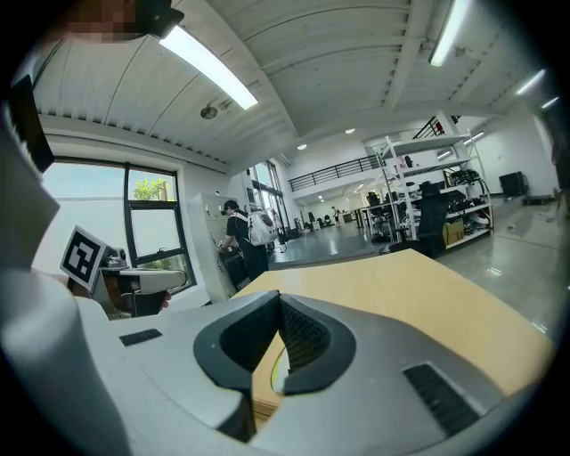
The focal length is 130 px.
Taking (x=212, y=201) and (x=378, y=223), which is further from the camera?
(x=378, y=223)

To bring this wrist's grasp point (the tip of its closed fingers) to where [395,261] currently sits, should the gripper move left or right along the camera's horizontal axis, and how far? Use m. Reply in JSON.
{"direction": "right", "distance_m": 0.586}

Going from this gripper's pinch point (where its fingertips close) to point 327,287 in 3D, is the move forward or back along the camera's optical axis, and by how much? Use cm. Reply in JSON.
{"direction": "forward", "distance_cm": 45.5}

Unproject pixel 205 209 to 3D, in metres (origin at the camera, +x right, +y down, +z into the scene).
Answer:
(-1.154, -0.266, 1.845)

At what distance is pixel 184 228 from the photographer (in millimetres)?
2026

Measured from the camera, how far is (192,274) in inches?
80.67

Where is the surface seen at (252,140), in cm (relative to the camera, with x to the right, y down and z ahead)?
(-58.5, -169.1, 231.6)

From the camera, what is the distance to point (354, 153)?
151.24 inches

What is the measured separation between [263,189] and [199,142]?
2.530 meters

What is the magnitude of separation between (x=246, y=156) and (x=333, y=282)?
9.792 ft

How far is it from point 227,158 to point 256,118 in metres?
1.220

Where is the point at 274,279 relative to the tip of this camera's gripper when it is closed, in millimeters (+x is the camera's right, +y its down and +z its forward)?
(-43, 268, 700)

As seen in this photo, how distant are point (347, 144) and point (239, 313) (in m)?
5.221

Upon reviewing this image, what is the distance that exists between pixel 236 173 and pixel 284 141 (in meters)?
1.356

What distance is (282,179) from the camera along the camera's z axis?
4.501 meters

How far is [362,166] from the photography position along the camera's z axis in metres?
3.867

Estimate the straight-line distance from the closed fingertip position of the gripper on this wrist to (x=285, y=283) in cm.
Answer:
65.4

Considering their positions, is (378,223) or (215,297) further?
(378,223)

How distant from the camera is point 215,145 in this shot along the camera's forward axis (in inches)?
84.25

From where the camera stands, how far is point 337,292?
1.624 ft

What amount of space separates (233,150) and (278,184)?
87.96 inches

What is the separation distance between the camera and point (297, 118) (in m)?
1.953

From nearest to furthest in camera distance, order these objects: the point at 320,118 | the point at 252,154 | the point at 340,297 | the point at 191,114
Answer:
the point at 340,297 < the point at 191,114 < the point at 320,118 < the point at 252,154

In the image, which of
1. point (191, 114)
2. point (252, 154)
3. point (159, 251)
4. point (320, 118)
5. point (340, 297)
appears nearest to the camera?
point (340, 297)

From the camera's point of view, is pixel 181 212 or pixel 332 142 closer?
pixel 181 212

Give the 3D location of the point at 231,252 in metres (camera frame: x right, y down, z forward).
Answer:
(-0.840, 0.406, 2.099)

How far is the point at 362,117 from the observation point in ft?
6.093
